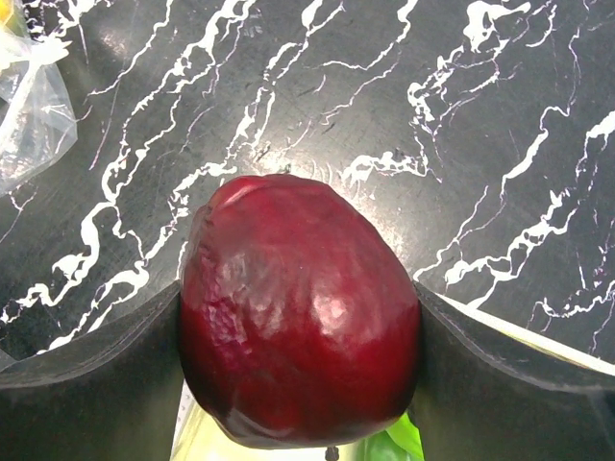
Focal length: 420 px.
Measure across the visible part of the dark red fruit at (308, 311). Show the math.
Physical size: about 6.8 cm
Opposite edges: (181, 311), (420, 311)
Size in pixels = 420 - 181 = 239 px
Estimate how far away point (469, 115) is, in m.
0.316
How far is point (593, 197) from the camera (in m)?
0.318
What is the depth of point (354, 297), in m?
0.106
